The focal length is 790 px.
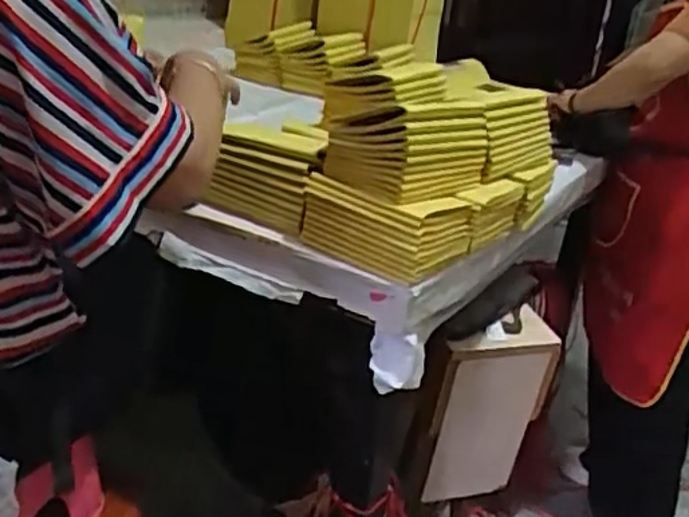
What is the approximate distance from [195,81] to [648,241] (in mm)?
819

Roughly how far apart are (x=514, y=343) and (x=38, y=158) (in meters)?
0.75

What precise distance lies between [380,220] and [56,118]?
35.6 centimetres

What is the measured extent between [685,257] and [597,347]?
23.8 cm

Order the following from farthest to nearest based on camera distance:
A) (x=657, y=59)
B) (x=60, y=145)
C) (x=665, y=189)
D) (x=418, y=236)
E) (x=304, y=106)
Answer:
1. (x=304, y=106)
2. (x=665, y=189)
3. (x=657, y=59)
4. (x=418, y=236)
5. (x=60, y=145)

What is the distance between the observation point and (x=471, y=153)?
93.6 cm

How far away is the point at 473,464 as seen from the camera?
1.23 meters

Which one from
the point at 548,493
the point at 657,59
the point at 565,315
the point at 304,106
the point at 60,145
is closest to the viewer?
the point at 60,145

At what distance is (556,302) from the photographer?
5.216 ft

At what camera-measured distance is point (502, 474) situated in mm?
1239

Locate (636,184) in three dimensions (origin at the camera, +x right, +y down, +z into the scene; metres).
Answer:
(0.487, -0.124, 1.300)

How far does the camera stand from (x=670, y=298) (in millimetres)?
1357

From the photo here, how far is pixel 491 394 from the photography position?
3.877ft

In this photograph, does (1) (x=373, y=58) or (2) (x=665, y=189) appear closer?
(2) (x=665, y=189)

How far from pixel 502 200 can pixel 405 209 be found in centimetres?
16.2

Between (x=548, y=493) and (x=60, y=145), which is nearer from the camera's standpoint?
(x=60, y=145)

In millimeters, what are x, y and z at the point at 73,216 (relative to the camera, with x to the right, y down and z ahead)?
(-235, -37, 687)

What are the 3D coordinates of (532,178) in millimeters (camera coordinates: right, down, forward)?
(244, -103, 1011)

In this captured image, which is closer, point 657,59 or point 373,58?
point 657,59

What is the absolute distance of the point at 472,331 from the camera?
3.842ft

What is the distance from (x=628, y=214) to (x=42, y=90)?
1.02m

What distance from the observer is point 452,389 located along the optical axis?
1186 mm

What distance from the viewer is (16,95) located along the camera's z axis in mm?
636
